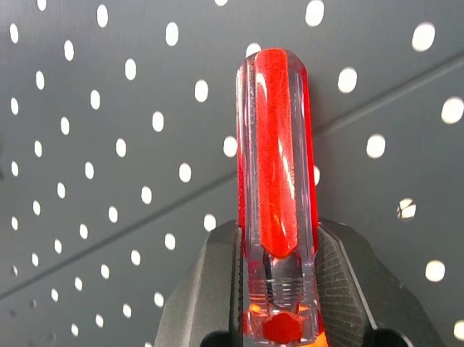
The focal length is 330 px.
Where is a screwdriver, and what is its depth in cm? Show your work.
Position in the image: (278, 212)
Edge pixels: (238, 224), (317, 220)
Apparent size = √((317 − 238)² + (224 − 220)²) = 79 px
True size ≈ 2.3 cm
Distance from the camera = focal length × true size / apparent size = 330 × 2.3 / 79 = 9.6 cm
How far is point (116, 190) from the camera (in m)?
0.15
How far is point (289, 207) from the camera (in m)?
0.09
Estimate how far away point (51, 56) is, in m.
0.15
